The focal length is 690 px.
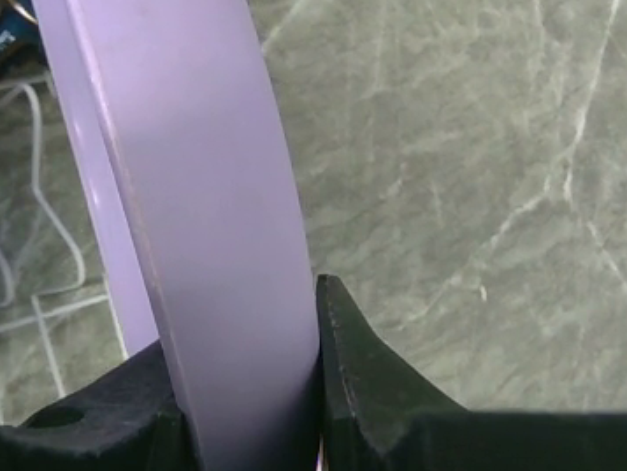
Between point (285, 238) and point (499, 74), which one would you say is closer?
point (285, 238)

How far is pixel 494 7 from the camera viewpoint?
42.9cm

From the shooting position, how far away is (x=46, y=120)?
343 mm

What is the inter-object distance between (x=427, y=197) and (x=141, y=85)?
0.342 meters

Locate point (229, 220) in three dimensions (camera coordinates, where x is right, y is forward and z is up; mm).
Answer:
(-11, 87, 2)

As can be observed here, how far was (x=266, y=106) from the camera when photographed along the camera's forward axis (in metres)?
0.090

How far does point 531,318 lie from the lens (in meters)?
0.430

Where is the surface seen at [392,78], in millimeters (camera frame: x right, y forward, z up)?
(46, 405, 93)

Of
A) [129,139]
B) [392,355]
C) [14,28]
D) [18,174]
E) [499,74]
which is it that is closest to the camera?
[129,139]

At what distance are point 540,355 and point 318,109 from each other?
0.204 m

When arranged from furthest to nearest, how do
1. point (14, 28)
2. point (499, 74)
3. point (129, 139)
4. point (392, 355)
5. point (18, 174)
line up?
point (499, 74) > point (18, 174) > point (14, 28) > point (392, 355) > point (129, 139)

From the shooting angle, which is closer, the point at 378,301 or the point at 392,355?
the point at 392,355

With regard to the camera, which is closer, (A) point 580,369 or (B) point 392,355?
(B) point 392,355

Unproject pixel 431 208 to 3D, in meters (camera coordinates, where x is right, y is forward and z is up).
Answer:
(0.069, 0.410, 0.016)

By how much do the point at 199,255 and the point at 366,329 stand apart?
37 millimetres

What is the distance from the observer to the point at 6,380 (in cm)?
33.4

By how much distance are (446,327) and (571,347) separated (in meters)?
0.090

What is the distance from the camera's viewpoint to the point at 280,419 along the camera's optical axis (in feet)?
0.317

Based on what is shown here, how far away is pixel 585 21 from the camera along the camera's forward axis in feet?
1.481

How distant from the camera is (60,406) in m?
0.080

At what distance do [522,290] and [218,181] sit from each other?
37.3 cm

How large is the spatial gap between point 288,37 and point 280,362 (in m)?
0.318

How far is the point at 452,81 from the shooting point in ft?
1.370
